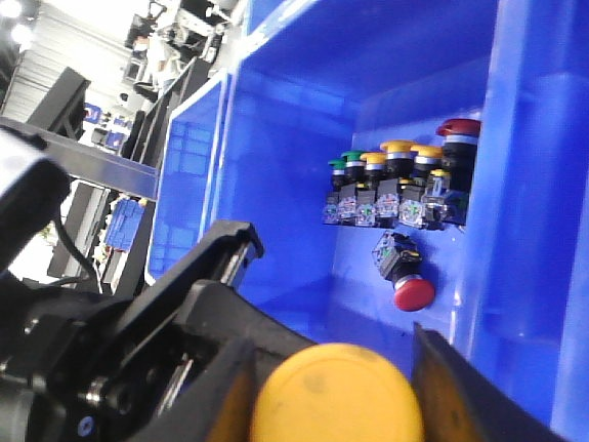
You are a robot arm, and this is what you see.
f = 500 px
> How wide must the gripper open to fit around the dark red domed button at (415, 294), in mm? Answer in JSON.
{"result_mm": 34}
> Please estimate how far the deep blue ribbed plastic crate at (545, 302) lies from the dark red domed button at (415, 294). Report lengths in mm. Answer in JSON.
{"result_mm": 243}
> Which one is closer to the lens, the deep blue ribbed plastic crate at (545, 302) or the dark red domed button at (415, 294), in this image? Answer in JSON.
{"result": "deep blue ribbed plastic crate"}
